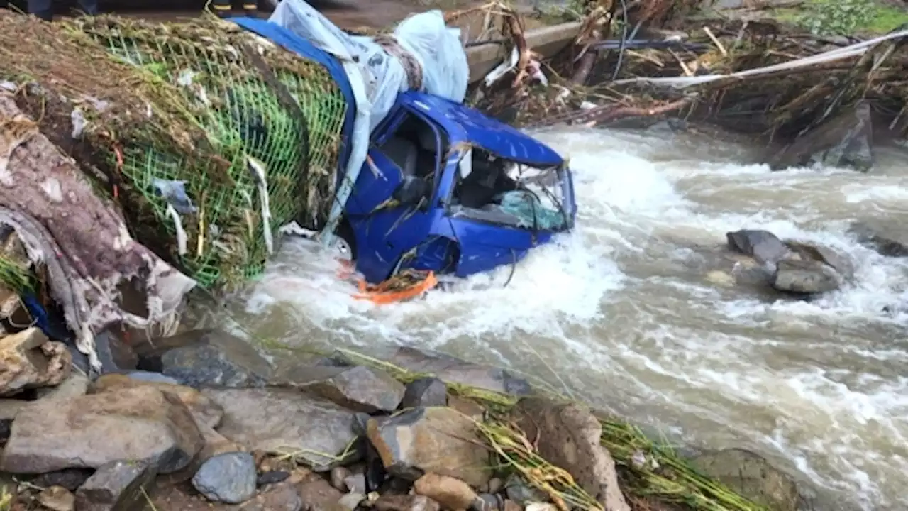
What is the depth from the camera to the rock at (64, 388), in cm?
349.4
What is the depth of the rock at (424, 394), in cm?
418.0
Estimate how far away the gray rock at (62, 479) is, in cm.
293.8
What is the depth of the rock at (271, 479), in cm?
342.2
